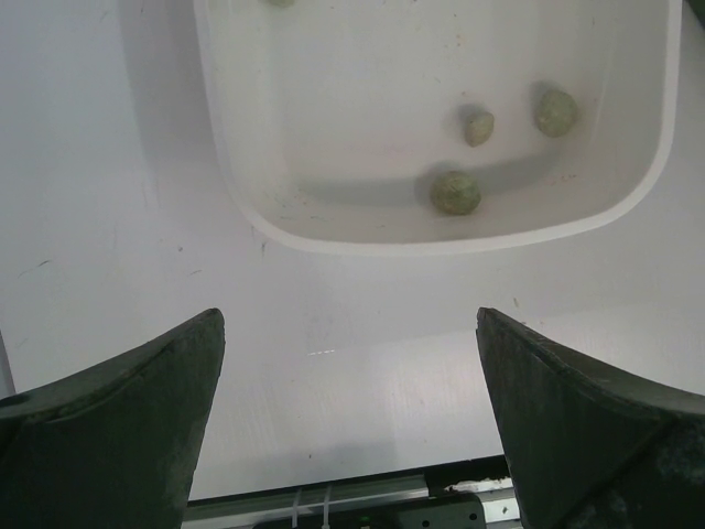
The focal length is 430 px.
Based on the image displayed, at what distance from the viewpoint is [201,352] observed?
4.99 inches

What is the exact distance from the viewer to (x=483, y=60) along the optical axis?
321mm

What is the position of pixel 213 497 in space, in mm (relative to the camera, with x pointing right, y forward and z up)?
(-123, 365, -200)

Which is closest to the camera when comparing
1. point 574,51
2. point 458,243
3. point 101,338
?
point 458,243

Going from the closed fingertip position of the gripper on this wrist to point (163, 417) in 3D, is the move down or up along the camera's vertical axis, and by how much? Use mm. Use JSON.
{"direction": "down", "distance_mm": 18}

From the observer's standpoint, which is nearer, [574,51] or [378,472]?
[574,51]

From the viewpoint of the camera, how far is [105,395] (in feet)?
0.257

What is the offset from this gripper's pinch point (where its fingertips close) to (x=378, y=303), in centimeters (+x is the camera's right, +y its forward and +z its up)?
(2.0, 19.5, -1.2)

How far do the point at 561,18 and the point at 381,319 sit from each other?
26.5 centimetres

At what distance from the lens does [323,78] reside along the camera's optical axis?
324 millimetres

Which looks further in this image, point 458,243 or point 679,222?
point 679,222

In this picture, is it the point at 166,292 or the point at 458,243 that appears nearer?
the point at 458,243

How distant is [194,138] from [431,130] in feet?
0.599

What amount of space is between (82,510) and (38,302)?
0.344m

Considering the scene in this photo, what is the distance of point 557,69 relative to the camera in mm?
320

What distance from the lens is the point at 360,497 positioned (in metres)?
0.364

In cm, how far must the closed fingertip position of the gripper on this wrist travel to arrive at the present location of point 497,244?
14.7

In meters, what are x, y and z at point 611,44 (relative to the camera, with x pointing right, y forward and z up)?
(0.177, 0.292, 0.152)

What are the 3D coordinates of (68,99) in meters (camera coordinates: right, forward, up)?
(-0.221, 0.327, 0.128)

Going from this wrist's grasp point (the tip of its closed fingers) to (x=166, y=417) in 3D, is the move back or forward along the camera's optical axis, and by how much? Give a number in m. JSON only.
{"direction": "back", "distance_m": 0.046}

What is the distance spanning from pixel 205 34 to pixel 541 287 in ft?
0.974

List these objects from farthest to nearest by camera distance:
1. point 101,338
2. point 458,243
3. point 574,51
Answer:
point 101,338
point 574,51
point 458,243

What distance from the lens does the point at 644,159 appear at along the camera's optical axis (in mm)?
261

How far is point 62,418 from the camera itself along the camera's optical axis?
2.63 inches

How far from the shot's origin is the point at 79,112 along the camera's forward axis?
328mm

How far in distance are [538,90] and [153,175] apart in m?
0.303
